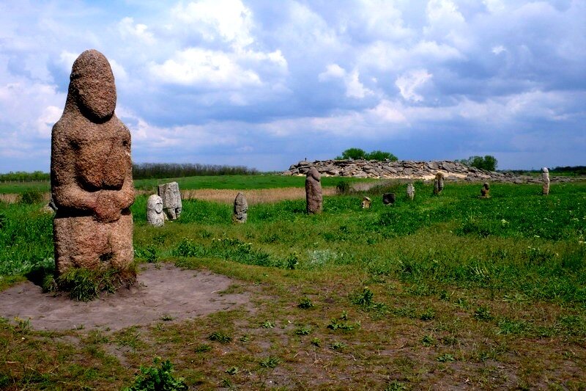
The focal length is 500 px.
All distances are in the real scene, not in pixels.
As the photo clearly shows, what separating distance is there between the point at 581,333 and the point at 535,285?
2.65 meters

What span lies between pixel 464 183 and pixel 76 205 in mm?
42822

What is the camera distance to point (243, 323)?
785 cm

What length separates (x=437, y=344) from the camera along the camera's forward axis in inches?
280

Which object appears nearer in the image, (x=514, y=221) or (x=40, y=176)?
(x=514, y=221)

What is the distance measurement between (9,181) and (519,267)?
175ft

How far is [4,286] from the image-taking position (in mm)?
9461

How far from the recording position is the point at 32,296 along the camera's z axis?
29.6 ft

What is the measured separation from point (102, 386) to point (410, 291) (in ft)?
20.2

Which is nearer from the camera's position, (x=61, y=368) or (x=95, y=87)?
(x=61, y=368)

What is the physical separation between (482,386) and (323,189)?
35.0 metres

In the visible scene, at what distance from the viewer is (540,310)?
881 cm

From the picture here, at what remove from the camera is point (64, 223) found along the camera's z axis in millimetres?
9000

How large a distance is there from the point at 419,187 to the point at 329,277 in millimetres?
30903

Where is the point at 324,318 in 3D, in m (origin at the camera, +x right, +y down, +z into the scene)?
(0.51, 2.02, 8.25)

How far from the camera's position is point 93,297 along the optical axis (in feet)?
29.1

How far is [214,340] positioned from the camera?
279 inches

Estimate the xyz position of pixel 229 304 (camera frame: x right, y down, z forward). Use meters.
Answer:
(-1.13, 1.94, 8.91)

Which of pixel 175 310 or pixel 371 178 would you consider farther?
pixel 371 178

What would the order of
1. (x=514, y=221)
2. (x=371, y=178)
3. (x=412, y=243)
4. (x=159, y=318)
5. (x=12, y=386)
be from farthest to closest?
(x=371, y=178)
(x=514, y=221)
(x=412, y=243)
(x=159, y=318)
(x=12, y=386)

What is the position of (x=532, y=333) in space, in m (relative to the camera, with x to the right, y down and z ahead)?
(3.67, 2.11, 7.67)

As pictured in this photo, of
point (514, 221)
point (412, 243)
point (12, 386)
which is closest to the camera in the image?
point (12, 386)

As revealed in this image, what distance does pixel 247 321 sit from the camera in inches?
313
